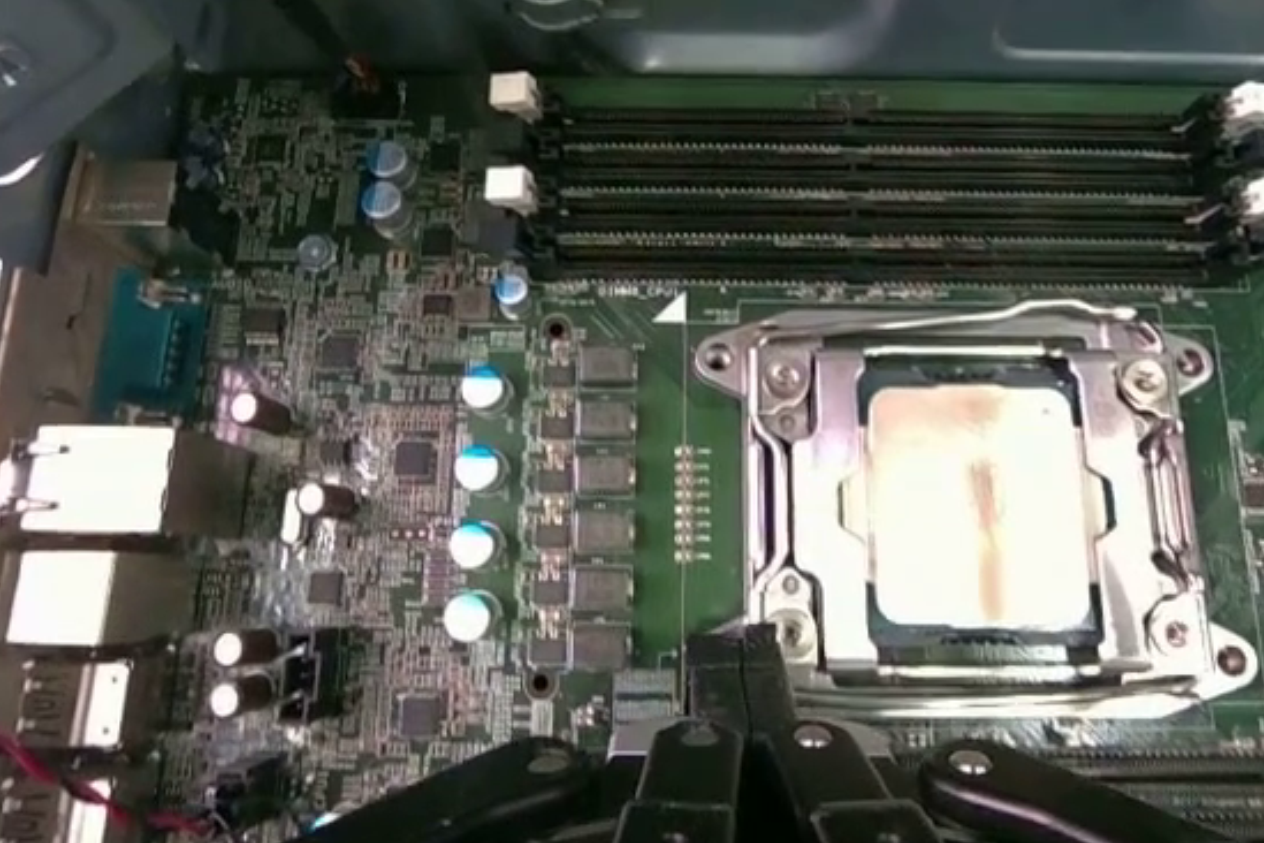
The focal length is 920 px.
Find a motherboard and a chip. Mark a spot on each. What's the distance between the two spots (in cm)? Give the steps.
Motherboard: pixel (549, 358), depth ≈ 18.0 cm
Chip: pixel (604, 365), depth ≈ 17.3 cm
Difference across the image ≈ 1.1 cm
Depth difference = 18.0 - 17.3 = 0.7 cm
Distance = √(difference across the image² + depth difference²) = √(1.1² + 0.7²) = 1.3 cm
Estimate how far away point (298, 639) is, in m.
0.156
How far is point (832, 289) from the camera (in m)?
0.184
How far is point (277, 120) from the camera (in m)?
0.193
